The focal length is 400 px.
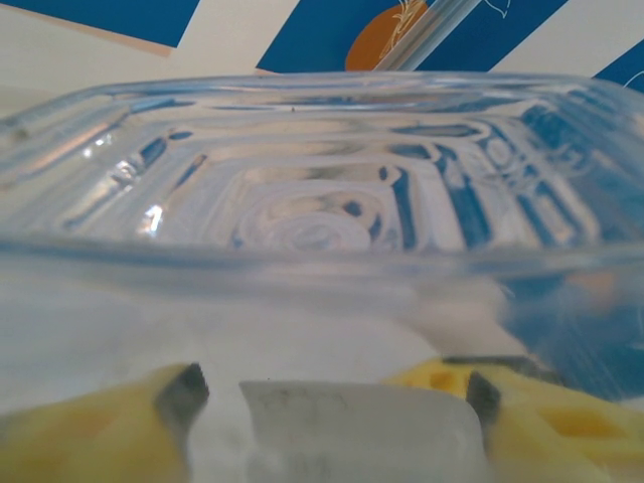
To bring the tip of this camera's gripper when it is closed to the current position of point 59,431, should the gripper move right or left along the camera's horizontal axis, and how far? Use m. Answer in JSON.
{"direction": "left", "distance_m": 0.048}

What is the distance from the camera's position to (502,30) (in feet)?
2.022

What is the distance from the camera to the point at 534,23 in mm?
588

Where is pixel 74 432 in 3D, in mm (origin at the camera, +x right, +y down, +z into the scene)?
(-45, 35, 72)

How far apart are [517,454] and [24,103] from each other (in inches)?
21.48

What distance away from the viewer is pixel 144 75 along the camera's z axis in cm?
48.1

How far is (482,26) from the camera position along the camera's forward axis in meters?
0.633

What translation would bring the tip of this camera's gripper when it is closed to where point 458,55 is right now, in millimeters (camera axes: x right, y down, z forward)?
(228, -347, 570)

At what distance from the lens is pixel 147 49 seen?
0.451 meters

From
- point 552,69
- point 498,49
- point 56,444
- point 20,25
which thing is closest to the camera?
point 56,444

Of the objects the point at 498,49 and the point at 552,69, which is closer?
the point at 552,69

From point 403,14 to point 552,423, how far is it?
685 millimetres

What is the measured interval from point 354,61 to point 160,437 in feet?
2.272

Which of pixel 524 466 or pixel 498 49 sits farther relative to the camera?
pixel 498 49

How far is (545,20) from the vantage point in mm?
579

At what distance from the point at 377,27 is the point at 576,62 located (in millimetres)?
295

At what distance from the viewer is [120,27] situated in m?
0.411

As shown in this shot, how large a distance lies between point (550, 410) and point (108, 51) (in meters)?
0.510

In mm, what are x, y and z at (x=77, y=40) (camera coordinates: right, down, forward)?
(-251, -205, 401)

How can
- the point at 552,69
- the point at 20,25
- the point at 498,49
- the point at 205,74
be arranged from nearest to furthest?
1. the point at 20,25
2. the point at 205,74
3. the point at 552,69
4. the point at 498,49

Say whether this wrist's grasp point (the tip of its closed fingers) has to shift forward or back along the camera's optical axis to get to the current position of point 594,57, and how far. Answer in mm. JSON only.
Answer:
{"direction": "forward", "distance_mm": 457}

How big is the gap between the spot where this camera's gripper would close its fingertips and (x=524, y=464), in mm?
42

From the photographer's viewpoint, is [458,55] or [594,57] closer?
[594,57]

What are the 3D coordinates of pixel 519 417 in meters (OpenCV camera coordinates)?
(0.035, 0.032, 0.070)

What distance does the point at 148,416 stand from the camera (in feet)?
0.237

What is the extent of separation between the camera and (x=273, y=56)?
0.562 m

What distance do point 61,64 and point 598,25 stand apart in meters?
0.679
